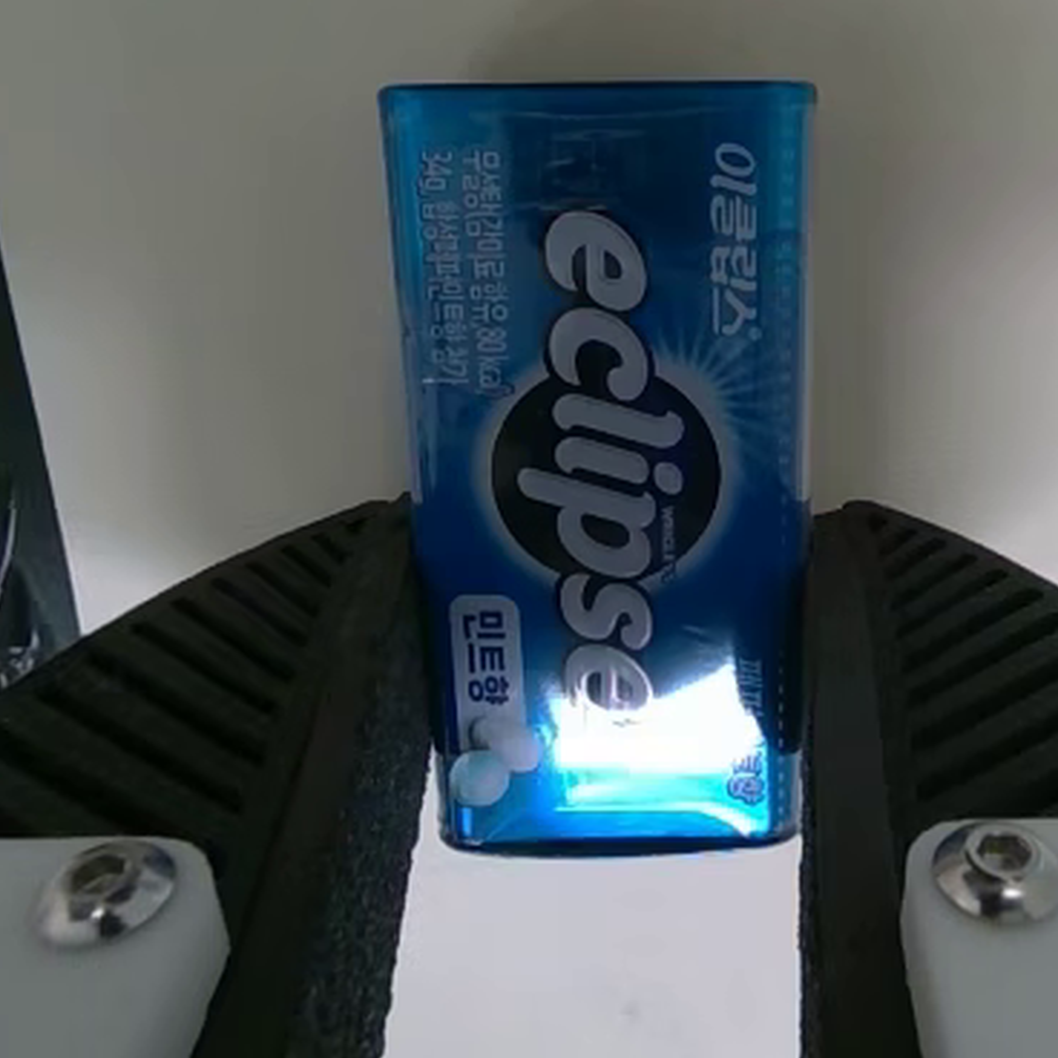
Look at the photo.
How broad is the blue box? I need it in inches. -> 1.4 inches
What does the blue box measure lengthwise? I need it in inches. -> 2.8 inches
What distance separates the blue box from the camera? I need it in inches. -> 3.8 inches
